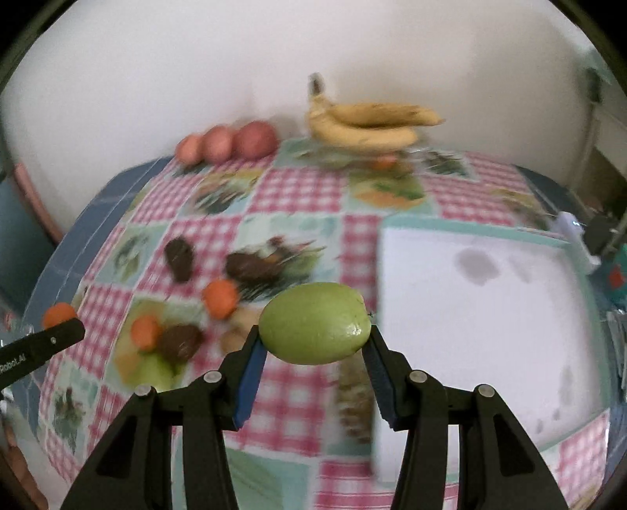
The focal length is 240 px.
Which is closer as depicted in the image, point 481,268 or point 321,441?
point 321,441

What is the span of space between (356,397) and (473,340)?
0.371 ft

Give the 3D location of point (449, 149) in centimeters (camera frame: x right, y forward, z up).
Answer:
(27.2, 37.8, 23.9)

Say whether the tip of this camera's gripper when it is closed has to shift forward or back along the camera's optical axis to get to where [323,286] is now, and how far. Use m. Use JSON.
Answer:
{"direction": "back", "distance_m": 0.025}

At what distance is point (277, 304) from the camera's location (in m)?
0.103

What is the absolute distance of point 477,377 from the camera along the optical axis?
0.151m

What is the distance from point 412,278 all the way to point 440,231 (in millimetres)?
63

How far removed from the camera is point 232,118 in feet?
1.372

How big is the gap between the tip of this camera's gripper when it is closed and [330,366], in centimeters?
6.5

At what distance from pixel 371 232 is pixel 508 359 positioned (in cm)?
19.4

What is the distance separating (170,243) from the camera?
24.1 centimetres

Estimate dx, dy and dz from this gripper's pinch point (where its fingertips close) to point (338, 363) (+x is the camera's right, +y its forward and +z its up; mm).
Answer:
(19, 50, -38)

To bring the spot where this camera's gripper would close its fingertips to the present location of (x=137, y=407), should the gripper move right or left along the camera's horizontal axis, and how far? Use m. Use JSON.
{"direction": "left", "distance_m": 0.059}

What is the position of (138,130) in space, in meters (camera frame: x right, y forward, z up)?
(-0.457, 0.431, 0.366)

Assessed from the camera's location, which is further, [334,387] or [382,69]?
[382,69]

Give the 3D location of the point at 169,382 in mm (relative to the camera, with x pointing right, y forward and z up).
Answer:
(-128, 171, -101)

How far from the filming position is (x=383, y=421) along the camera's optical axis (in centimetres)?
14.4

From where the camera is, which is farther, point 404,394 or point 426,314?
point 426,314

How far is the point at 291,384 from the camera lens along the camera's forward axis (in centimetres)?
17.2

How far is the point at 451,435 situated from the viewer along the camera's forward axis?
12.8cm

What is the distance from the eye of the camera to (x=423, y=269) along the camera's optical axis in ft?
0.715

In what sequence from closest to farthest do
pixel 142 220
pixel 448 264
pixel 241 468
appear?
1. pixel 241 468
2. pixel 448 264
3. pixel 142 220

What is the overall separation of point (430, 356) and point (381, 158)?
262 millimetres

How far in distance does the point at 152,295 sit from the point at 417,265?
29.0cm

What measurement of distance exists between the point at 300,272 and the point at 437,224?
14.9 cm

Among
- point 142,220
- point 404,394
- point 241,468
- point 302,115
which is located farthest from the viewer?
point 302,115

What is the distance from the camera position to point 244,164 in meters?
0.391
